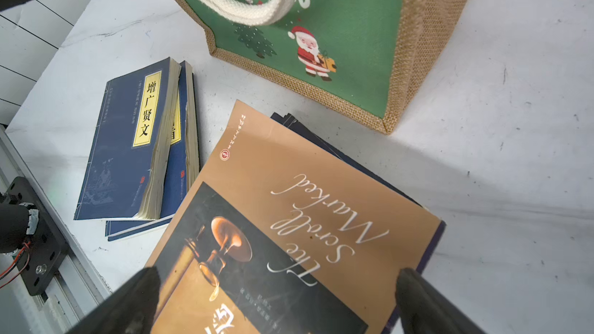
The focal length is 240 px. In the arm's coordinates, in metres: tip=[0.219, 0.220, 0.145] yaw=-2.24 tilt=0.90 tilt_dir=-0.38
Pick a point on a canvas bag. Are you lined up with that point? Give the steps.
Canvas bag: pixel (330, 9)
Spot straight below the gripper: (308, 270)
Offset right in the picture ≈ 0.028 m
Offset up in the picture ≈ 0.146 m
Picture right, in the arm's axes = (cos(yaw), sin(yaw)) = (cos(-2.24), sin(-2.24)) = (-0.620, -0.784)
Picture up, in the arm's axes = (-sin(yaw), cos(yaw)) = (0.784, -0.620)
Move = offset right × picture right + offset up × picture up = 0.028 × (-0.620, -0.784) + 0.146 × (0.784, -0.620) = (0.097, -0.112) m
Target = tip + move = (0.219, 0.220) + (0.097, -0.112) = (0.316, 0.108) m
Distance to move = √(0.097² + (-0.112)²) = 0.148 m
Lined up (within 0.02 m)? 0.148 ≥ 0.02, so no
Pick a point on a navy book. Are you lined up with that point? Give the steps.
Navy book: pixel (126, 164)
Spot straight below the gripper: (308, 270)
Offset right in the picture ≈ -0.223 m
Offset up in the picture ≈ 0.094 m
Picture right, in the arm's axes = (cos(yaw), sin(yaw)) = (cos(-2.24), sin(-2.24)) = (-0.620, -0.784)
Picture up, in the arm's axes = (-sin(yaw), cos(yaw)) = (0.784, -0.620)
Move = offset right × picture right + offset up × picture up = -0.223 × (-0.620, -0.784) + 0.094 × (0.784, -0.620) = (0.212, 0.117) m
Target = tip + move = (0.219, 0.220) + (0.212, 0.117) = (0.431, 0.337) m
Distance to move = √(0.212² + 0.117²) = 0.242 m
Lined up (within 0.02 m)? 0.242 ≥ 0.02, so no
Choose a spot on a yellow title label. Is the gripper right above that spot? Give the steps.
Yellow title label: pixel (153, 80)
Spot straight below the gripper: (308, 270)
Offset right in the picture ≈ -0.202 m
Offset up in the picture ≈ 0.194 m
Picture right, in the arm's axes = (cos(yaw), sin(yaw)) = (cos(-2.24), sin(-2.24)) = (-0.620, -0.784)
Picture up, in the arm's axes = (-sin(yaw), cos(yaw)) = (0.784, -0.620)
Move = offset right × picture right + offset up × picture up = -0.202 × (-0.620, -0.784) + 0.194 × (0.784, -0.620) = (0.277, 0.038) m
Target = tip + move = (0.219, 0.220) + (0.277, 0.038) = (0.496, 0.258) m
Distance to move = √(0.277² + 0.038²) = 0.280 m
Lined up (within 0.02 m)? 0.280 ≥ 0.02, so no
